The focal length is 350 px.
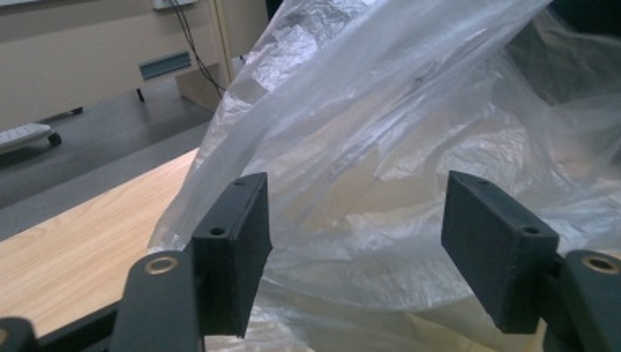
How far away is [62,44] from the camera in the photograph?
1.187 m

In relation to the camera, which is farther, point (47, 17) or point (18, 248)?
point (47, 17)

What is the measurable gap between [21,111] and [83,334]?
1479 mm

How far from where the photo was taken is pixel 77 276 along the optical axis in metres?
0.332

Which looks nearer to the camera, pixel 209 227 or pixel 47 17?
pixel 209 227

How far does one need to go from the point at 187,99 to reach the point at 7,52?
960 millimetres

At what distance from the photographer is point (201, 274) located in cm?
7.3

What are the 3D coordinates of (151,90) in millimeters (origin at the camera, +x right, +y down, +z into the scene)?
(-963, -522, 2169)

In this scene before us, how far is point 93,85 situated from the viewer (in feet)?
4.278

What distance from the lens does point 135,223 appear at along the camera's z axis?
1.263ft

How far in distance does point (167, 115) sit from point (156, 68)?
0.498m

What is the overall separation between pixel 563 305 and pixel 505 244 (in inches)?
0.60

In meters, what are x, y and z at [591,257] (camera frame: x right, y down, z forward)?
(0.052, 0.015, 0.063)

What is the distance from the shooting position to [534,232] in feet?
0.231

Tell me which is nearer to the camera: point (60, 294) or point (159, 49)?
point (60, 294)

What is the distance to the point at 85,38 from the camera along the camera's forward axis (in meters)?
1.219

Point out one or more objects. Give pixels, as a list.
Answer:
- bag (399, 106)

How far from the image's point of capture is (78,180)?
146.3cm
